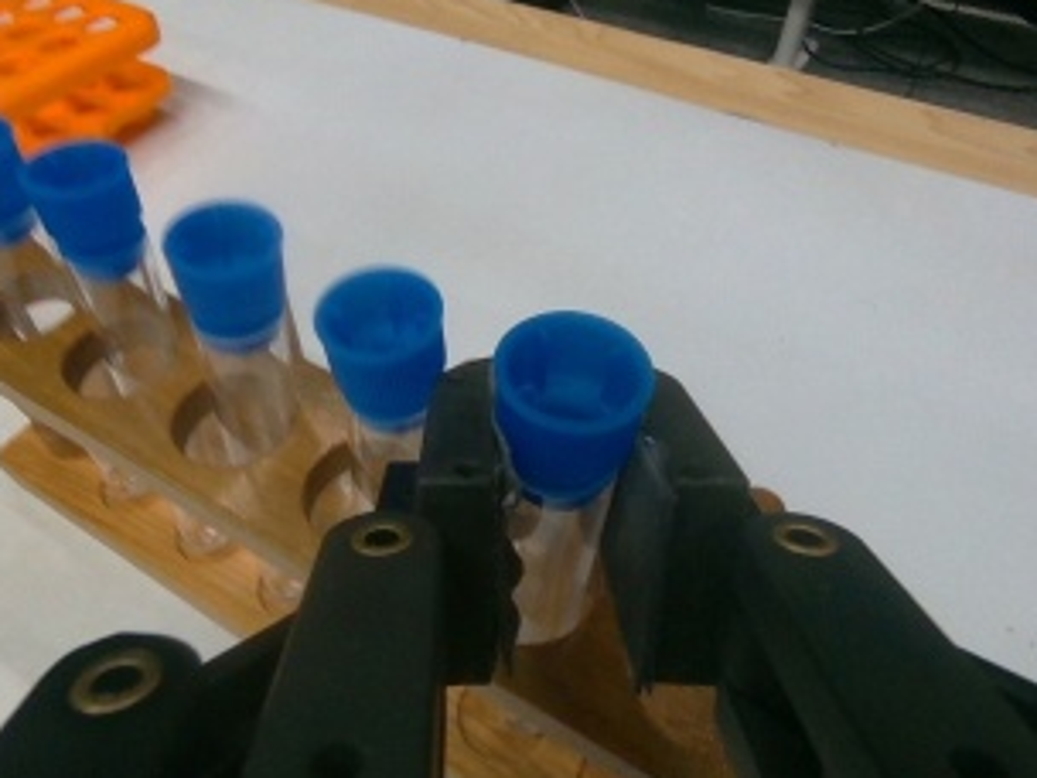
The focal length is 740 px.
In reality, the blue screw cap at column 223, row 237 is 1.4 cm wide.
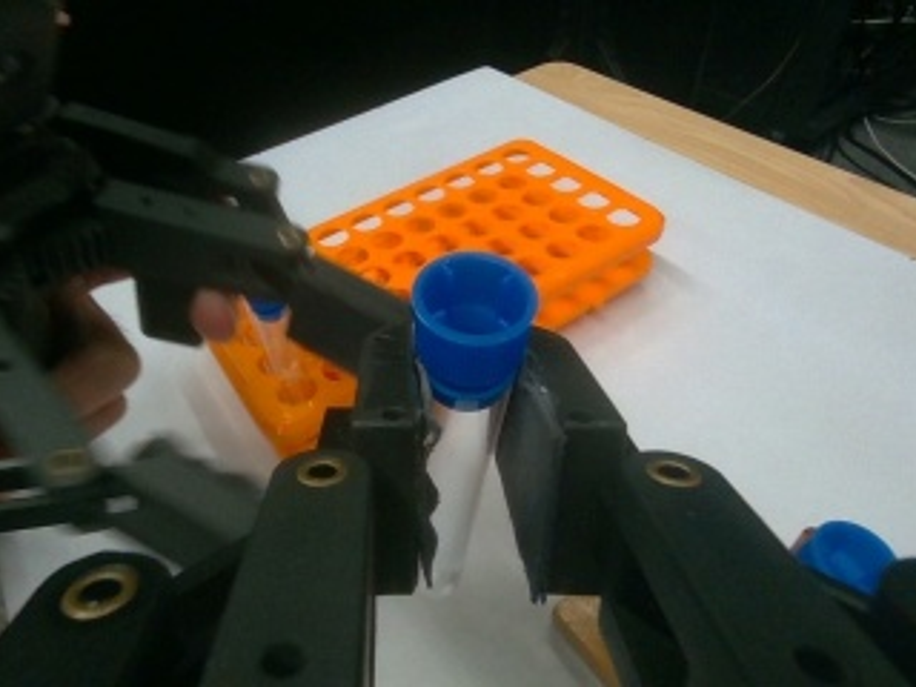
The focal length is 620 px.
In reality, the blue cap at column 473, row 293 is 1.2 cm wide.
